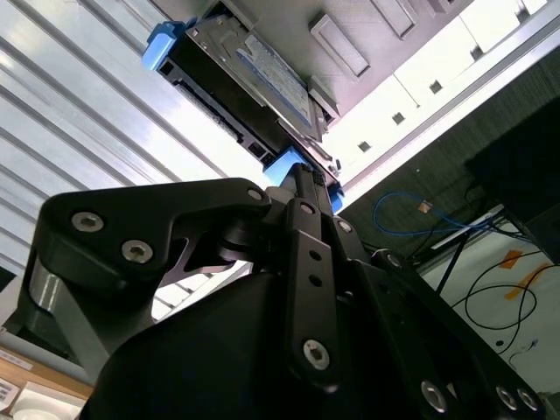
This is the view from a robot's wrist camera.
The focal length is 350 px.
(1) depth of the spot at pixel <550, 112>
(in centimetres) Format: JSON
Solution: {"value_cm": 106.5}
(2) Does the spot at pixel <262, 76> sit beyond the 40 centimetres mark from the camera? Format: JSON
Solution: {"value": false}
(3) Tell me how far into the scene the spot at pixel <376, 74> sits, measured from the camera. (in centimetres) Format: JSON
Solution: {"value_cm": 28.9}
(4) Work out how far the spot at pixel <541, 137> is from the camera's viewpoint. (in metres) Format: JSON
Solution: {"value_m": 1.044}
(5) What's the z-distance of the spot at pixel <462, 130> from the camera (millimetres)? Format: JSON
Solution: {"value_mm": 1149}
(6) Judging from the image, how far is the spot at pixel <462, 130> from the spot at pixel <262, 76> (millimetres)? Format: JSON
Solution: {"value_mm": 1160}
